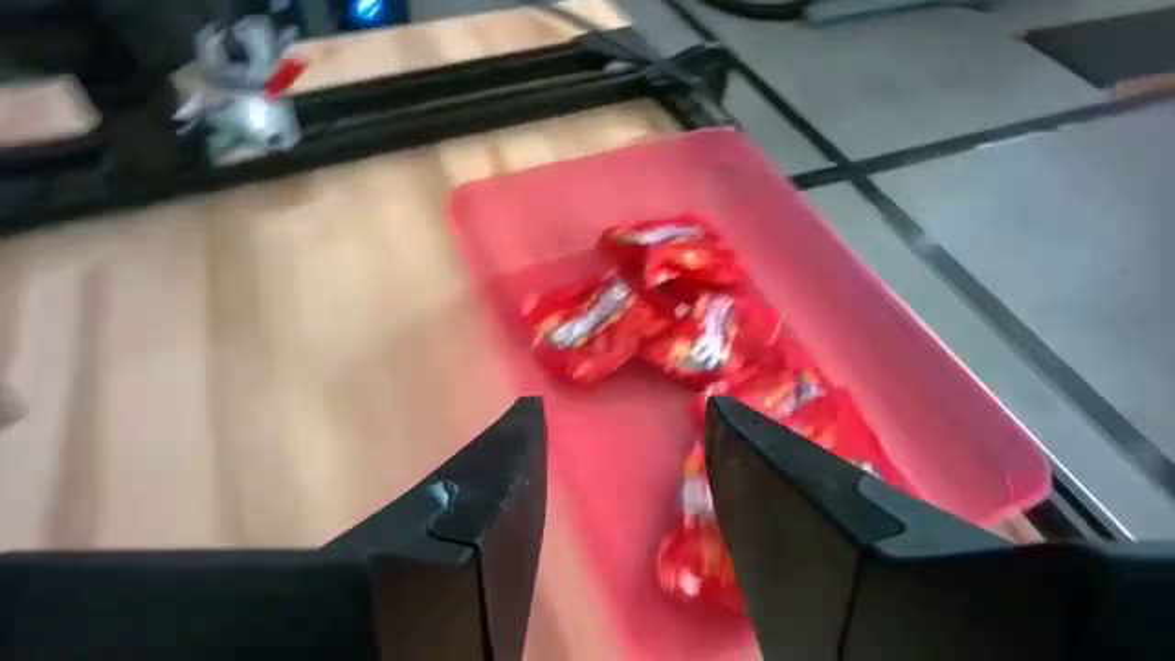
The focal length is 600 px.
the shiny red candy packet at (590, 320) depth value (metres) = 0.334
breadth of the shiny red candy packet at (590, 320) (metres) = 0.063
